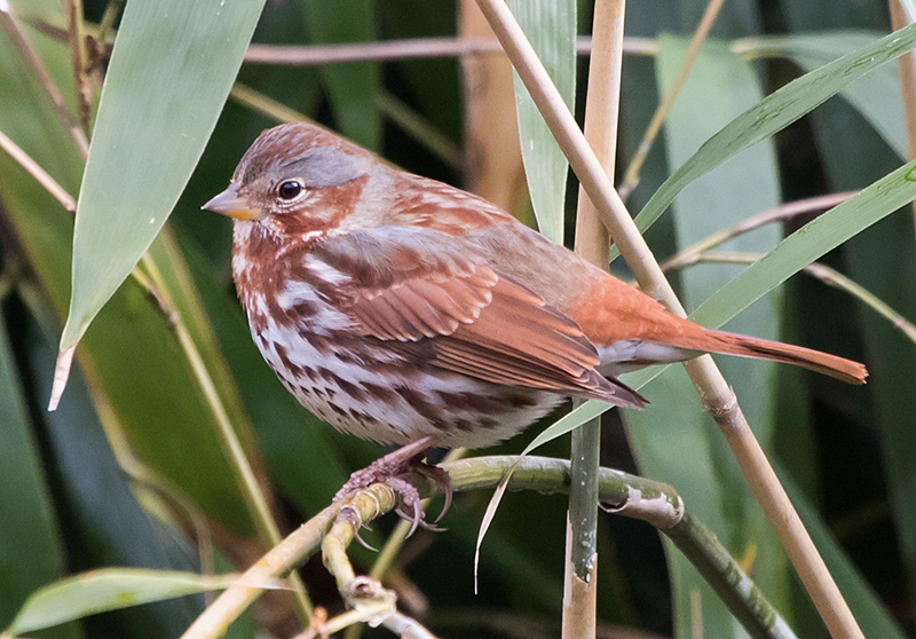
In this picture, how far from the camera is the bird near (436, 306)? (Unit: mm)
335mm
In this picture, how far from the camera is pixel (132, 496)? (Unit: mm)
425mm
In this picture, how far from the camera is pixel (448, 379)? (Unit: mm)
336mm
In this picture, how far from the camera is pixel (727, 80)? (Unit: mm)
398mm
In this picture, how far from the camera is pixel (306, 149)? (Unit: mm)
350mm
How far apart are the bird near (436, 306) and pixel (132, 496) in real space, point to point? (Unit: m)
0.143m
